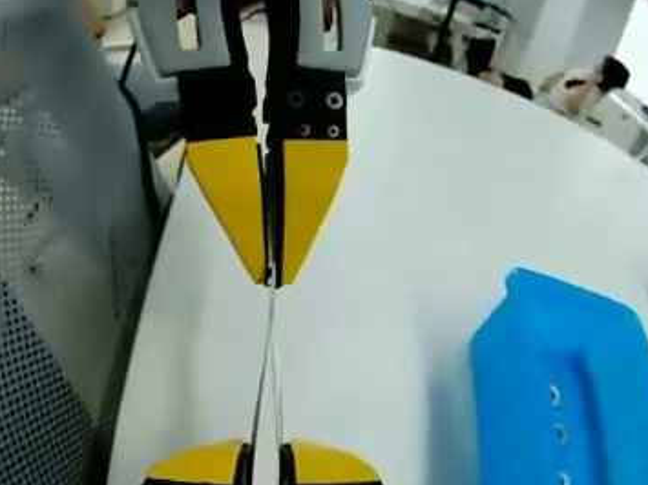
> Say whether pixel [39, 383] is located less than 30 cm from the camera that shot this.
yes
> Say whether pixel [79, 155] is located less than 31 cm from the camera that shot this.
yes
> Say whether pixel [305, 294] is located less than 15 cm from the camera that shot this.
no
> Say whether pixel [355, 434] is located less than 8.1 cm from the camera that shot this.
no
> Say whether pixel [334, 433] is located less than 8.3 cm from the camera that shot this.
no
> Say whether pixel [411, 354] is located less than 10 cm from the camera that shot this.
no
